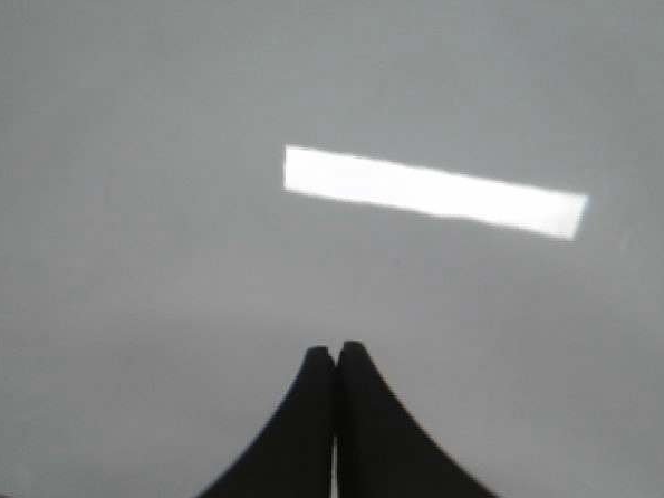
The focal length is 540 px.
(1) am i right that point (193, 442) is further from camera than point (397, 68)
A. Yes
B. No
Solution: B
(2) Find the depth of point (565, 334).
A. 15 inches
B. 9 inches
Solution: B
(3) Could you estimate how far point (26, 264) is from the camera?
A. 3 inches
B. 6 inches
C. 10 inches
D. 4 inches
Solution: C
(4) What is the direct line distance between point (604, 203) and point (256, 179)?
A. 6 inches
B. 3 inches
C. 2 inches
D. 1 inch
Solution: A
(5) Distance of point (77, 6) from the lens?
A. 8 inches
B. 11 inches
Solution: B
